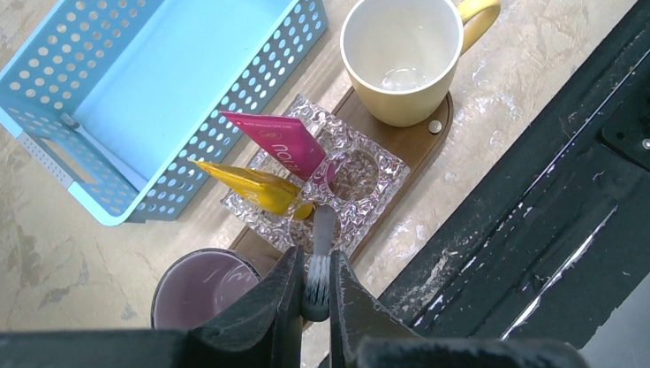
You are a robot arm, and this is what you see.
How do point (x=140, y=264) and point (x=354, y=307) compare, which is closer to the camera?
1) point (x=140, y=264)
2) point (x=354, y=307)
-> 2)
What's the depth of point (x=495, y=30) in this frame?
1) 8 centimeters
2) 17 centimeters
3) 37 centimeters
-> 3)
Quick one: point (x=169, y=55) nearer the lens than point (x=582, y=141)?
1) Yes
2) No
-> 2)
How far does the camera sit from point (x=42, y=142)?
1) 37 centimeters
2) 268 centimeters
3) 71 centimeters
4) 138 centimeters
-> 1)
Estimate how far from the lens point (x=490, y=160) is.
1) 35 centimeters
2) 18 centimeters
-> 1)
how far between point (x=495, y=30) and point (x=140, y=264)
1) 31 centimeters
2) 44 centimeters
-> 2)
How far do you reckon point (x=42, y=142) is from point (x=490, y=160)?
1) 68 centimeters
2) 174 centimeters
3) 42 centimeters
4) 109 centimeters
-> 3)
